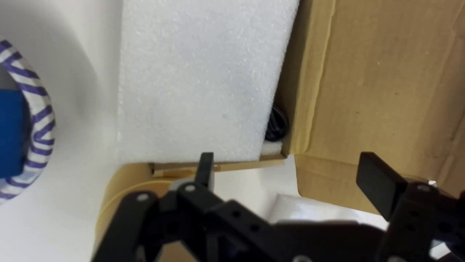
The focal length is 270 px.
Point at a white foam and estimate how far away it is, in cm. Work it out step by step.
Position in the image: (203, 76)
Endpoints: (119, 81), (277, 81)
Size in the image = 277 - 119 = 158 px
Physical size: about 11.5 cm
Depth = focal length * physical size / size in the image = 270 * 11.5 / 158 = 19.7 cm
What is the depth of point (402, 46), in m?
0.204
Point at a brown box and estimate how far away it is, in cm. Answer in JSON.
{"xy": [381, 91], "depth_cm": 21.7}
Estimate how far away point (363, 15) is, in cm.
20.5
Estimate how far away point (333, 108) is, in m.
0.230
